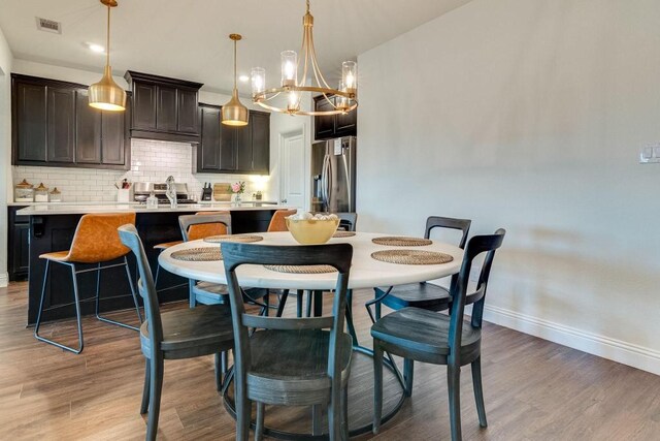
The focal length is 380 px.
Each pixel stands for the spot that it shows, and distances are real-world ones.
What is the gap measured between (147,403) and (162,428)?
16cm

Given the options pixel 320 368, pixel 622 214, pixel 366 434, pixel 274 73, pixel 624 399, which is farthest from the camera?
pixel 274 73

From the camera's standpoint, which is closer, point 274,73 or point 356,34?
point 356,34

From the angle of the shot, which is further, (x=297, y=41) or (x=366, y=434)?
(x=297, y=41)

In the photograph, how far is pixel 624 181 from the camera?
2348 millimetres

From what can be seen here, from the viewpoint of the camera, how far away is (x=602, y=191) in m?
2.44

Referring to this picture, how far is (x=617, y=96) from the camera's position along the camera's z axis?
2.37 m

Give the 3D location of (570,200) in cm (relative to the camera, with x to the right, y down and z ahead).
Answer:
(165, -13, 260)

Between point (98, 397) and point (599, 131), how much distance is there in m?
3.29

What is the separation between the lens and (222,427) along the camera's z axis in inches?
65.4

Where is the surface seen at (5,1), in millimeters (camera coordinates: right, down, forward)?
(-2774, -1870, 3248)

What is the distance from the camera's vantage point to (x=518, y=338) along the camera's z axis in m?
2.77

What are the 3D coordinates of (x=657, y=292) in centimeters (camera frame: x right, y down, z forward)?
(193, 43, 224)

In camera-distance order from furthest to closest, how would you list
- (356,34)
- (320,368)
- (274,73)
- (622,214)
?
1. (274,73)
2. (356,34)
3. (622,214)
4. (320,368)

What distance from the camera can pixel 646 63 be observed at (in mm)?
2254

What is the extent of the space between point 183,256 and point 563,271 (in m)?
2.51

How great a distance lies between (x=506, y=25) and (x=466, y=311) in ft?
7.81

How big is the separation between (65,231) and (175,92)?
10.2ft

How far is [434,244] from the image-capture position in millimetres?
2094

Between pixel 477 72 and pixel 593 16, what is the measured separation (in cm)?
85

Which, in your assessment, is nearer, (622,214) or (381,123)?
(622,214)

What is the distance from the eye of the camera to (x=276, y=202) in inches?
245

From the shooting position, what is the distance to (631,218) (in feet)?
7.63
